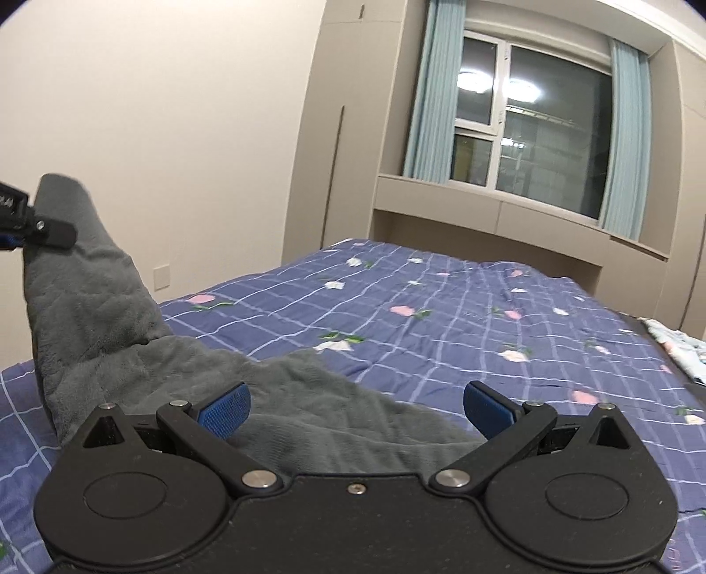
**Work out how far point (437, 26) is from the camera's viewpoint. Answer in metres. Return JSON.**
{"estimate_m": 1.74}

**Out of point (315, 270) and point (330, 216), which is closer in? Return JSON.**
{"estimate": "point (315, 270)"}

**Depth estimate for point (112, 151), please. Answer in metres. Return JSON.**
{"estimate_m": 0.80}

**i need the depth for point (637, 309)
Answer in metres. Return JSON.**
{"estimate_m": 1.43}

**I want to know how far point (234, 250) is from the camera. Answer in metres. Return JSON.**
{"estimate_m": 1.63}

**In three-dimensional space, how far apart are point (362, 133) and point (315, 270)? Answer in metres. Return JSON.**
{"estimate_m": 1.32}

